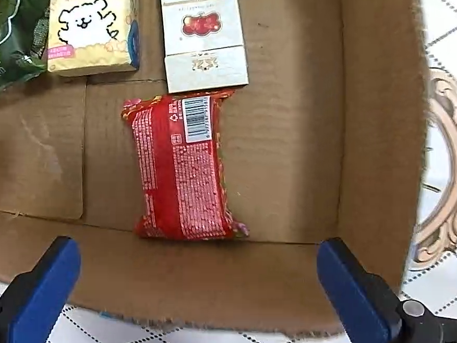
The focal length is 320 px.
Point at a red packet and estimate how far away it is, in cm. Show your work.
Pixel: (181, 163)
Opposite edges: (177, 98), (187, 240)
Apparent size = √((187 − 177)² + (240 − 98)²) = 142 px
Real size ≈ 9.4 cm
Distance = focal length × real size / apparent size = 320 × 9.4 / 142 = 21.2 cm
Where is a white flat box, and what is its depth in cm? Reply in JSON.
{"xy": [202, 17], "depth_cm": 21.0}
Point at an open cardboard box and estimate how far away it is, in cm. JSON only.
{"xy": [377, 58], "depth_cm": 14.8}
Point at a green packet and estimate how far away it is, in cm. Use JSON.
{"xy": [11, 32], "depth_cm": 19.9}
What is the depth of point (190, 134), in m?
0.205
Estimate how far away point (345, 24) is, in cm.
19.8
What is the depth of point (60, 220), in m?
0.260
